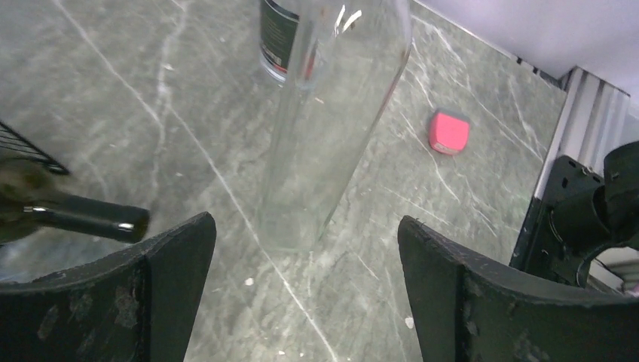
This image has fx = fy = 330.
### If the small pink block at (449, 126) and the dark bottle at (36, 207) swapped places, would the small pink block at (449, 126) look smaller to the camera afterward?
no

### Would a depth camera at this viewpoint give the dark bottle at (36, 207) a lesser depth reading than the small pink block at (449, 126)?
yes

### If a reach ended at the small pink block at (449, 126) instead of the dark bottle at (36, 207), which way must the arm go to fix it, left or right?
left

### Packing a shelf left to right in the order shown in the photo, does the small pink block at (449, 126) go in before or after the dark bottle at (36, 207)?
after

